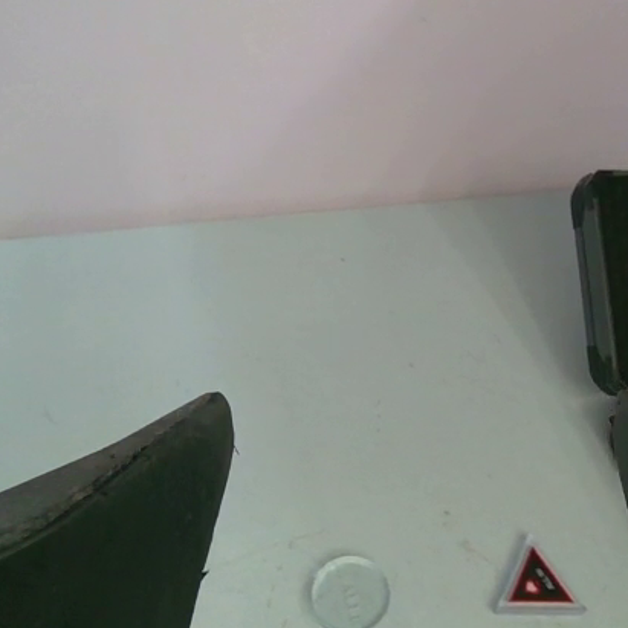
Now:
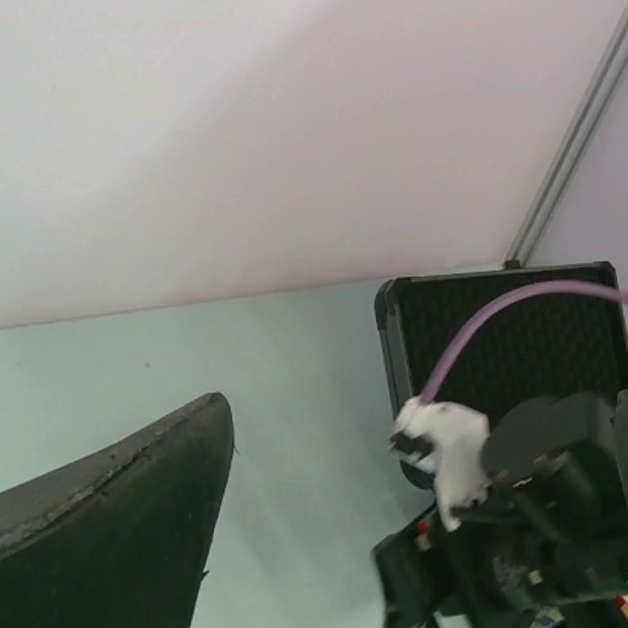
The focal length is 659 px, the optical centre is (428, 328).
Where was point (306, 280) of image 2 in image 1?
[494, 187]
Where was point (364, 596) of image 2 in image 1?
[547, 496]
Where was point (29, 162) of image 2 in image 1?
[242, 56]
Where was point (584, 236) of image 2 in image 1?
out of view
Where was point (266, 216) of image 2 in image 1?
[458, 115]
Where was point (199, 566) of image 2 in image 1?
on the gripper
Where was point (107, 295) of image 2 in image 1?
[307, 195]
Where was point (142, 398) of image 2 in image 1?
[337, 290]
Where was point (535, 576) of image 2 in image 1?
out of view
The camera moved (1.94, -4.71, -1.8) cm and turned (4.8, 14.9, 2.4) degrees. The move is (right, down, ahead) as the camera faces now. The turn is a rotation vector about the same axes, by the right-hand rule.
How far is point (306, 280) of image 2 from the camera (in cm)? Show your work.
Match in image 1: (494, 187)
Lens distortion: small
With the camera's turn undone = (494, 187) rotated by (-4.8, -14.9, -2.4) degrees = (317, 244)
Disparity in y = 244 − 280 = -36 px
Pixels from centre = 244 − 328 = -84 px
Depth = (focal length × move down − pixels from centre × move ahead) ÷ disparity = (659 × (-4.71) − (-84) × (-1.8)) ÷ (-36) = (-3103.89 − 151.2) ÷ (-36) = -3255.09 ÷ (-36) = 90.4 cm
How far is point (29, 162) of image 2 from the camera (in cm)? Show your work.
Match in image 1: (242, 56)
Lens distortion: small
With the camera's turn undone = (242, 56) rotated by (-4.8, -14.9, -2.4) degrees = (35, 103)
Disparity in y = 103 − 162 = -59 px
Pixels from centre = 103 − 328 = -225 px
Depth = (focal length × move down − pixels from centre × move ahead) ÷ disparity = (659 × (-4.71) − (-225) × (-1.8)) ÷ (-59) = (-3103.89 − 405) ÷ (-59) = -3508.89 ÷ (-59) = 59.5 cm
